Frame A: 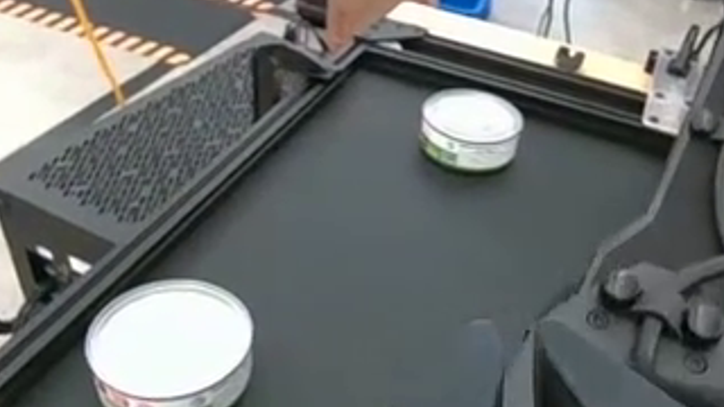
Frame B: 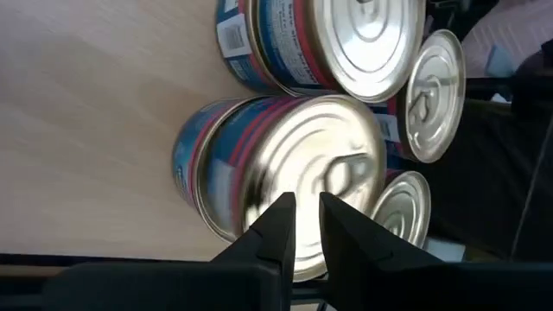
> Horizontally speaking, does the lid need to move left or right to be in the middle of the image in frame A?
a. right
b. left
a
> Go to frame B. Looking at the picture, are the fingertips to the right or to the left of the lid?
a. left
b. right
a
